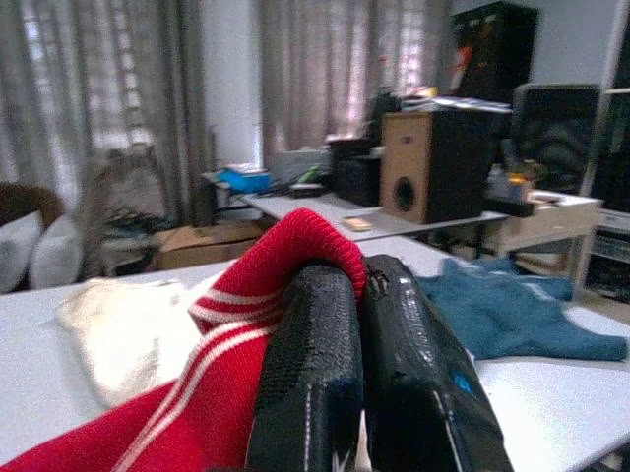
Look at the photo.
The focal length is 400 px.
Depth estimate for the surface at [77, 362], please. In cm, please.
55.0 cm.
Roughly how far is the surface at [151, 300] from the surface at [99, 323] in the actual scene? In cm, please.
7.7 cm.
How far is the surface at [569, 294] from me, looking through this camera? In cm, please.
67.2 cm.
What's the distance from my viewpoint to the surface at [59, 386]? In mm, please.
498 mm.
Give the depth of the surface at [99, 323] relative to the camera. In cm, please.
58.2 cm.
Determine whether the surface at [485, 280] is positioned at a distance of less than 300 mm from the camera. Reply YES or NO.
NO.
